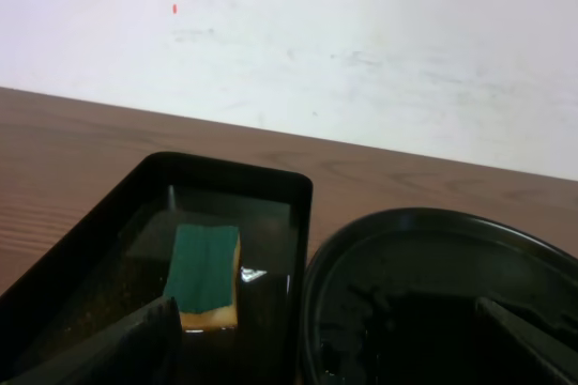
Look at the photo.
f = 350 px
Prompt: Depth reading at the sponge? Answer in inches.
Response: 11.3

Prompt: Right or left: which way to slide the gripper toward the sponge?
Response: left

